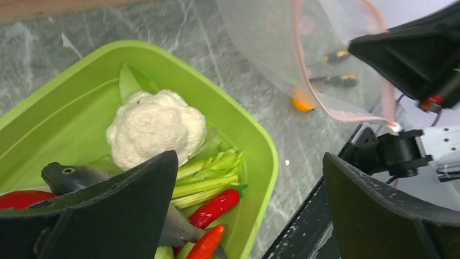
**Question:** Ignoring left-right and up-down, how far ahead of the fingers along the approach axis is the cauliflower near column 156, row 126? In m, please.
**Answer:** approx. 0.109 meters

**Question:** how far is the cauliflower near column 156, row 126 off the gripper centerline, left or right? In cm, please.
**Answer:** 11.3 centimeters to the left

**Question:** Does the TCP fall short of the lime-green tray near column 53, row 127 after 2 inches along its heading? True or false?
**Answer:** true

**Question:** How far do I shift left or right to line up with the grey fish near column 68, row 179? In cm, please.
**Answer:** 17.6 centimeters to the left

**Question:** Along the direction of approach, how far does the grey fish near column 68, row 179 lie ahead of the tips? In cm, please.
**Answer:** approx. 3.6 centimeters

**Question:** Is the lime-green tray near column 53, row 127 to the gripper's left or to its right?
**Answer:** left

